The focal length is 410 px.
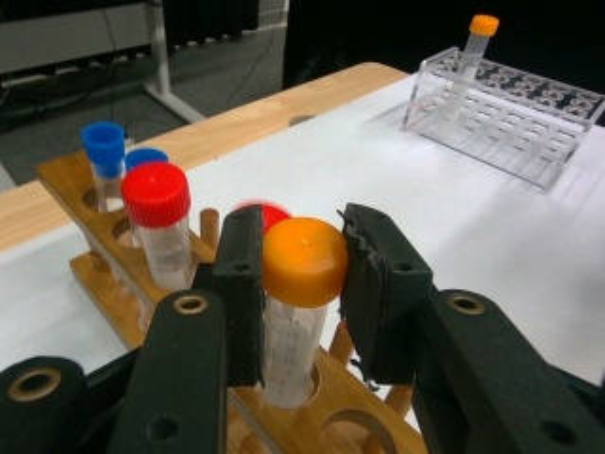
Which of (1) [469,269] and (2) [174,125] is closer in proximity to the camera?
(1) [469,269]

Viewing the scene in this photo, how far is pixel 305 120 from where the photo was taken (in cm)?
49.4

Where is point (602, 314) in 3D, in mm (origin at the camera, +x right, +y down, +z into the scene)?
(197, 58, 289)

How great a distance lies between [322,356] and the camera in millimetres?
141

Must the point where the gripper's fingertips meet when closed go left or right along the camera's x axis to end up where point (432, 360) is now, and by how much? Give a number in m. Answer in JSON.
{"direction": "right", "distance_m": 0.023}

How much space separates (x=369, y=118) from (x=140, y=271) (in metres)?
0.372

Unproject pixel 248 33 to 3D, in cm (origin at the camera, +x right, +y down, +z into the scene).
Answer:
(-34.4, -122.3, 256.6)

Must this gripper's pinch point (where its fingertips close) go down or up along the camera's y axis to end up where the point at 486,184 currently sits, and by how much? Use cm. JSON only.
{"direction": "up", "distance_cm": 4.7}

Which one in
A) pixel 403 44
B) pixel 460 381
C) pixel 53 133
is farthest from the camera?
pixel 53 133

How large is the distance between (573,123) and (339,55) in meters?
1.301

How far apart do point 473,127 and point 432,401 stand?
0.389 metres

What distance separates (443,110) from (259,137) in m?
0.190

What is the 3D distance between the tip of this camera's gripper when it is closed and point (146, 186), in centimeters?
5.2

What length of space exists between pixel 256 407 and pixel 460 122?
37.7 centimetres

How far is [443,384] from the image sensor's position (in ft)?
0.234

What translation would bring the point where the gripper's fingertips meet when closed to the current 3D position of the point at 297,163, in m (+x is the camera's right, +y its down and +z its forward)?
(-0.004, -0.067, 0.271)

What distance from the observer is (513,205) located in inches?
14.71

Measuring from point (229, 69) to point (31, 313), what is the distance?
6.892ft

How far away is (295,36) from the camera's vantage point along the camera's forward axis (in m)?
1.459

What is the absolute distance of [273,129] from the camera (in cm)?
47.0

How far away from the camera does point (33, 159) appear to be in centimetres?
135.3

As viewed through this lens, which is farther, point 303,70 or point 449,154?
point 303,70

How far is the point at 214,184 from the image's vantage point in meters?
0.346

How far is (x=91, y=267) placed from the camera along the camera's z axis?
24.3 centimetres

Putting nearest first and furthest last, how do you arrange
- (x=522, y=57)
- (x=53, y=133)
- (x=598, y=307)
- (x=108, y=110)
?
(x=598, y=307)
(x=522, y=57)
(x=53, y=133)
(x=108, y=110)

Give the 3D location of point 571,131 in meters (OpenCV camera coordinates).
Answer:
(0.218, -0.078, 0.355)
